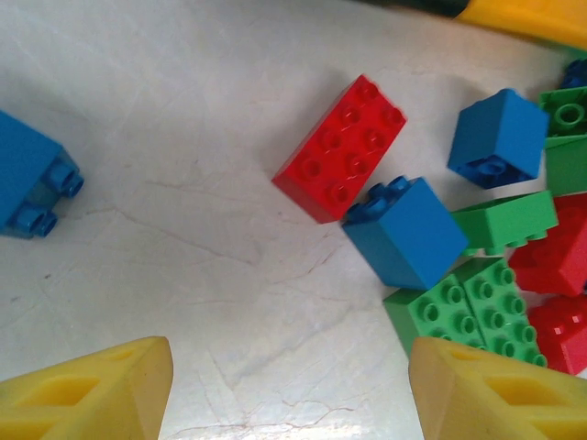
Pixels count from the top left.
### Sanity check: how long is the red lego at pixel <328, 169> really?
6.4 cm or so.

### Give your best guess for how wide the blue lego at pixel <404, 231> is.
I'd estimate 4.2 cm.

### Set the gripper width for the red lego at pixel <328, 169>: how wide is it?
Roughly 3.1 cm.

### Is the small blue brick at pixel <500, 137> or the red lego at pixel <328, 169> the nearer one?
The red lego, it seems.

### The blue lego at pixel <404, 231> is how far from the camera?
The camera is 15.0 cm from the blue lego at pixel <404, 231>.

